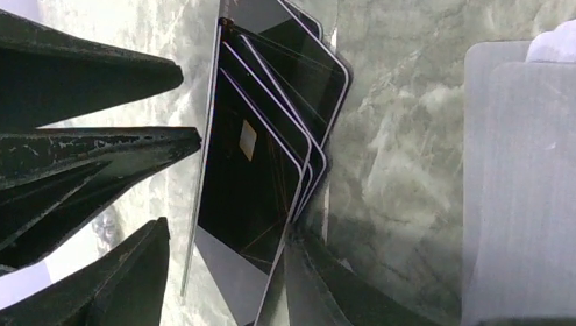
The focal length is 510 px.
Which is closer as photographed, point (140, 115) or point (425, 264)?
point (425, 264)

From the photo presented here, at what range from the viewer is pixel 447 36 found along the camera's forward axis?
95mm

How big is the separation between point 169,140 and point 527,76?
0.120 m

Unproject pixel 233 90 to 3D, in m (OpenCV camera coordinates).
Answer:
(-0.018, -0.024, 0.163)

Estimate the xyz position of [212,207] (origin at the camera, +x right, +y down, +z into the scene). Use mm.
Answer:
(-30, 18, 196)

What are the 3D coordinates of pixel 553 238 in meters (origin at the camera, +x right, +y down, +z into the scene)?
(0.038, 0.011, 0.076)

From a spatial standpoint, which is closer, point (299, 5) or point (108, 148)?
point (299, 5)

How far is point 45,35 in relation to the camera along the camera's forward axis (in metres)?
0.154

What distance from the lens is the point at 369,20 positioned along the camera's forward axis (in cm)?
11.1

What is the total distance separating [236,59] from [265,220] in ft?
0.170

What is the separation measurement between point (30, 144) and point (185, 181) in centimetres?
9.8

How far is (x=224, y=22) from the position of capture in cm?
16.1

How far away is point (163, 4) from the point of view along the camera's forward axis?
211mm

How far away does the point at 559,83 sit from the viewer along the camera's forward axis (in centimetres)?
7.1

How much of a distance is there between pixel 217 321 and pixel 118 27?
16.8cm

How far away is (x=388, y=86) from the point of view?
0.110 meters

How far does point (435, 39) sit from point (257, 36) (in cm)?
6.2

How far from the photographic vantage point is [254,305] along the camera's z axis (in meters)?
0.184

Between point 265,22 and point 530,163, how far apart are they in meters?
0.086

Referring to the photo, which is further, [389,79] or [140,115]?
[140,115]

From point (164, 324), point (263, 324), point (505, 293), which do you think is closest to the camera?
point (505, 293)

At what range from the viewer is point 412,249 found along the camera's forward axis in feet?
0.371

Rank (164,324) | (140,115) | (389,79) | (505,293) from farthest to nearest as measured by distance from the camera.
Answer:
(164,324), (140,115), (389,79), (505,293)
